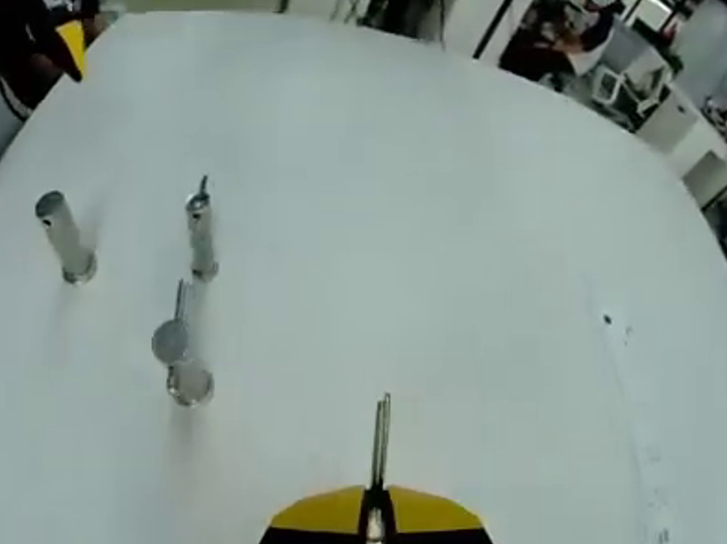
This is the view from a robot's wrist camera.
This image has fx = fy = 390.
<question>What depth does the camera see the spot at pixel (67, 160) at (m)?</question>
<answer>Seen from the camera, the spot at pixel (67, 160) lies at a depth of 0.256 m.</answer>
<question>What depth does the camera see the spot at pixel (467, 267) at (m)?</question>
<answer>Seen from the camera, the spot at pixel (467, 267) lies at a depth of 0.303 m.</answer>
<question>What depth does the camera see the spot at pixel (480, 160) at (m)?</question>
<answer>Seen from the camera, the spot at pixel (480, 160) lies at a depth of 0.395 m.</answer>
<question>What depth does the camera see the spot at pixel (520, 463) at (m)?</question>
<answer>Seen from the camera, the spot at pixel (520, 463) lies at a depth of 0.225 m.</answer>
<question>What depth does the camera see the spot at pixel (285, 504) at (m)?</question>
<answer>Seen from the camera, the spot at pixel (285, 504) lies at a depth of 0.176 m.</answer>
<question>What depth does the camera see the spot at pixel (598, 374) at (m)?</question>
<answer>Seen from the camera, the spot at pixel (598, 374) lies at a depth of 0.287 m.</answer>
